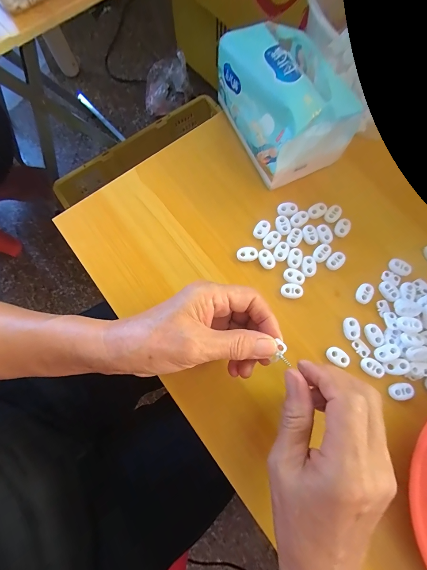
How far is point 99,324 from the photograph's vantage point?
0.692 feet

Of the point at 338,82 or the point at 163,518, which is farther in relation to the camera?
the point at 163,518

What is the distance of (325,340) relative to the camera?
26.2 cm

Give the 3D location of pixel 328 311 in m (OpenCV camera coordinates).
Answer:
(0.121, 0.028, 0.270)

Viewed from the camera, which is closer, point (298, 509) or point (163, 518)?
point (298, 509)

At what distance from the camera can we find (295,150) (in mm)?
251

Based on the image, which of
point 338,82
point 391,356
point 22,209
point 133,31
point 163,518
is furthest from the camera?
point 133,31

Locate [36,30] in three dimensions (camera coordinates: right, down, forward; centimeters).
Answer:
(-25.4, -36.4, 36.8)

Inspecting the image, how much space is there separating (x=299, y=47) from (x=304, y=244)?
22.3 cm

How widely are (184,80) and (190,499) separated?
1.147 metres

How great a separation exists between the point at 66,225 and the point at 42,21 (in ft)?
1.025

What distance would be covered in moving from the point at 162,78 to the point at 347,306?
3.453 feet

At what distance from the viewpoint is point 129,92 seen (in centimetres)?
96.6

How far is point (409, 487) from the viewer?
211 millimetres

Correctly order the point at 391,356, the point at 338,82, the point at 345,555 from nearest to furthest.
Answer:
the point at 345,555 → the point at 338,82 → the point at 391,356

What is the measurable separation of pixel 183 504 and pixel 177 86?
3.748 ft

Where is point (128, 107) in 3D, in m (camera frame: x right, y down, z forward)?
(-0.317, -0.660, 0.959)

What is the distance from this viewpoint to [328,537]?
0.480ft

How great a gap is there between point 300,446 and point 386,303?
17.7cm

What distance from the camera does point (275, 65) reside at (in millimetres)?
238

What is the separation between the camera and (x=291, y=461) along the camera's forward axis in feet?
0.554

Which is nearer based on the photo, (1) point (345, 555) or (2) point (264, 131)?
(1) point (345, 555)

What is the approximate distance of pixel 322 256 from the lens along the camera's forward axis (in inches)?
10.95
